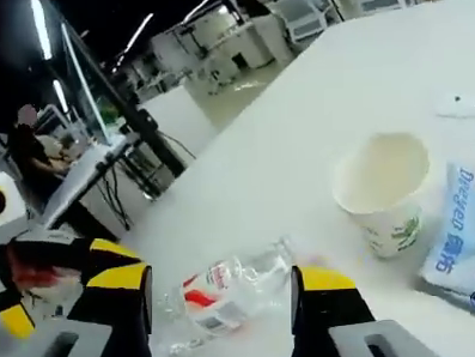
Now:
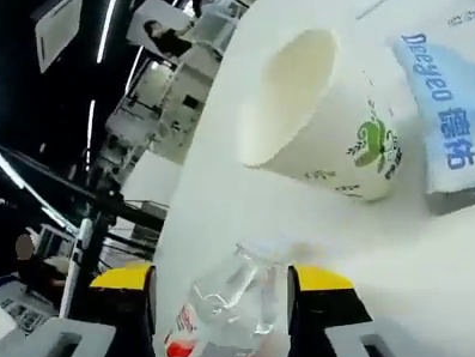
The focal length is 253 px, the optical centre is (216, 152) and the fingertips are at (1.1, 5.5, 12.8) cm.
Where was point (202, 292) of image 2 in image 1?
[242, 264]
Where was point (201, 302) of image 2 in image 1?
[239, 271]
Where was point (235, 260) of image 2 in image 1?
[268, 247]
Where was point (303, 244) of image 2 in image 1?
[319, 257]
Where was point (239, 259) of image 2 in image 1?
[275, 248]
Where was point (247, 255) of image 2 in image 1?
[283, 249]
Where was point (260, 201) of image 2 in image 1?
[295, 206]
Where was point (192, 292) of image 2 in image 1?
[231, 260]
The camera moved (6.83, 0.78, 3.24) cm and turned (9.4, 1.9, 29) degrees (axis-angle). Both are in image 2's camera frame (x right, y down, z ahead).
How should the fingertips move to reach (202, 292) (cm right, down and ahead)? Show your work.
Match in image 1: (242, 264)
Lens distortion: too large to triangulate
Depth ≈ 14.0 cm
Right of the camera ≈ -0.8 cm
Down from the camera ≈ 8.7 cm
From the fingertips = (right, down, depth) - fingertips = (-0.8, 8.7, 14.0) - (1.1, 5.5, 12.8) = (-1.9, 3.2, 1.2) cm
If I closed now, would that point be between the fingertips? no
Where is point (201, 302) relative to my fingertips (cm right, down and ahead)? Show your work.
Match in image 1: (239, 271)
Lens distortion: too large to triangulate
Depth ≈ 13.3 cm
Right of the camera ≈ -0.9 cm
Down from the camera ≈ 9.0 cm
From the fingertips = (right, down, depth) - fingertips = (-0.9, 9.0, 13.3) - (1.1, 5.5, 12.8) = (-2.0, 3.5, 0.5) cm
If I closed now, would that point be between the fingertips? no
